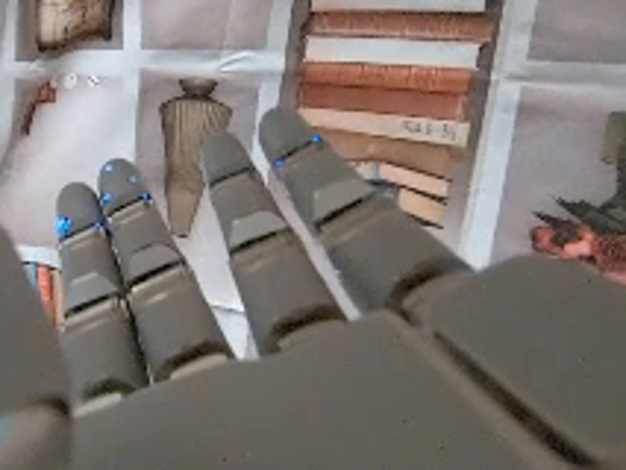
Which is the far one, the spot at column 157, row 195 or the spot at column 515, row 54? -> spot at column 157, row 195
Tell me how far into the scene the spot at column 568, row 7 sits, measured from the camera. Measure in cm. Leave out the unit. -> 48.6
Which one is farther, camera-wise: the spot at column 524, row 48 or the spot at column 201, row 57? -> spot at column 201, row 57
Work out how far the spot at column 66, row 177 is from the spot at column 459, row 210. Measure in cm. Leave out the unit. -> 38.9
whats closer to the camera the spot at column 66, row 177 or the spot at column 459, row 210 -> spot at column 459, row 210
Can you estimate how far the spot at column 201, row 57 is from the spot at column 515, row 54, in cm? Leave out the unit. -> 25.0
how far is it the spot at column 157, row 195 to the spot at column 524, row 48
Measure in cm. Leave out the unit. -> 31.8
